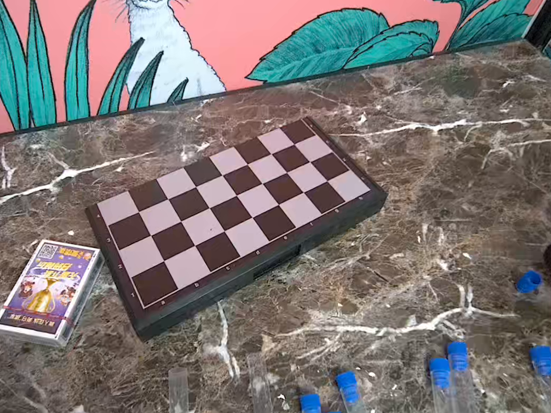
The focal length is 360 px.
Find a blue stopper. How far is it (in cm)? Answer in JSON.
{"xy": [531, 282], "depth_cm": 34.5}
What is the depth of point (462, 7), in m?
0.578
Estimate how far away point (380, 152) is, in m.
0.461
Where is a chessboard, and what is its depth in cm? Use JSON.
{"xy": [193, 233], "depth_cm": 34.9}
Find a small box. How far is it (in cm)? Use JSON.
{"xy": [47, 297], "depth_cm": 32.0}
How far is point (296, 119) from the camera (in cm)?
49.3
